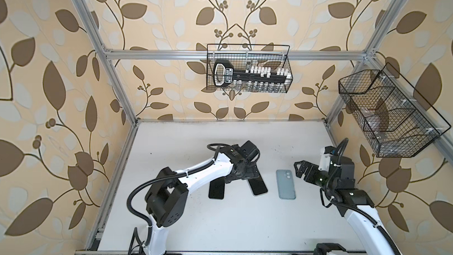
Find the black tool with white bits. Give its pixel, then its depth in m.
(224, 73), 0.848 m
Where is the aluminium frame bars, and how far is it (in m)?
(109, 56), 0.942 m
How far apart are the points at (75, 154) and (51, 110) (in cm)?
18.8
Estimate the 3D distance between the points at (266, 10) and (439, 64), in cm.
60.0
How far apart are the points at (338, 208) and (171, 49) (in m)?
0.90
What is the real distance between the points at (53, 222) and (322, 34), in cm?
124.4
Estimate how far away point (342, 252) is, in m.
0.63
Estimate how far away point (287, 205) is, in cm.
91.8
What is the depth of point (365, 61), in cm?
92.2
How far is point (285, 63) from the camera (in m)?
0.94
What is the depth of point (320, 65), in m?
0.98
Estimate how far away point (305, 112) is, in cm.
121.0
